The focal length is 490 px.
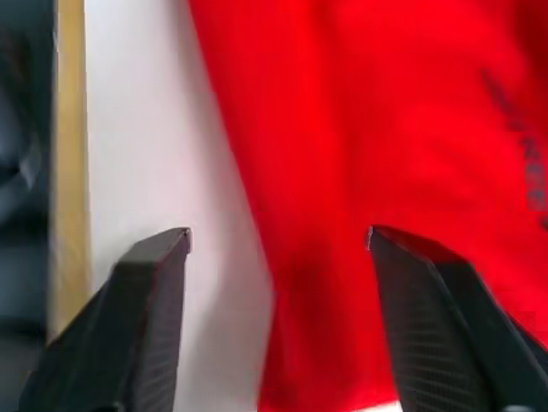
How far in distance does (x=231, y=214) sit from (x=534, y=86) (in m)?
0.109

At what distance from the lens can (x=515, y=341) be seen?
6.4 centimetres

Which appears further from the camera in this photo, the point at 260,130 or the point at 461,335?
the point at 260,130

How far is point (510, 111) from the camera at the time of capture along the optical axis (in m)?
0.152

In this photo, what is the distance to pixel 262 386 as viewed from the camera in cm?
11.2

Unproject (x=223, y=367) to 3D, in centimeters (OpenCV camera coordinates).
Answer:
(-1.2, 3.7, 11.2)

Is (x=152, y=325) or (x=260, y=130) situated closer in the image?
(x=152, y=325)

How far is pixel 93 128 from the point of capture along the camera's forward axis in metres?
0.130

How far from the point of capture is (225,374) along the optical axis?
0.365ft

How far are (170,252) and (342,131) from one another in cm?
6.6

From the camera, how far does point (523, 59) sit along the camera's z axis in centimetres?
16.1

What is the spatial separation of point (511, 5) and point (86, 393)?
0.175 metres

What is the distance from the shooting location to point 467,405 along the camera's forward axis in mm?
64

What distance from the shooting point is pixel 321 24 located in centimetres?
14.1

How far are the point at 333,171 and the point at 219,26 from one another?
5.1 cm

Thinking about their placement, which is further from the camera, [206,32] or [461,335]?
[206,32]

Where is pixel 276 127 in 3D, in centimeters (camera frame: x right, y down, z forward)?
(0.1, -2.0, 12.4)

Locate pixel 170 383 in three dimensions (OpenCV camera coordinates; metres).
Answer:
(-0.017, 0.030, 0.082)

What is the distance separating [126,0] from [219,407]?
119mm

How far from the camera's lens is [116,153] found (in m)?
0.129
